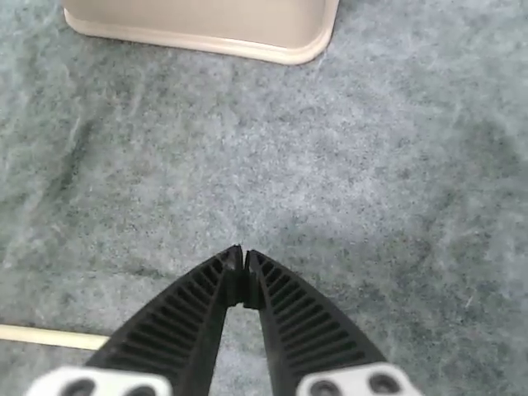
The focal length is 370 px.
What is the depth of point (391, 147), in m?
0.165
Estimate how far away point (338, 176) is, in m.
0.164
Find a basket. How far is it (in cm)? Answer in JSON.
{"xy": [207, 25], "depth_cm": 17.5}
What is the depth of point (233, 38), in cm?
18.0
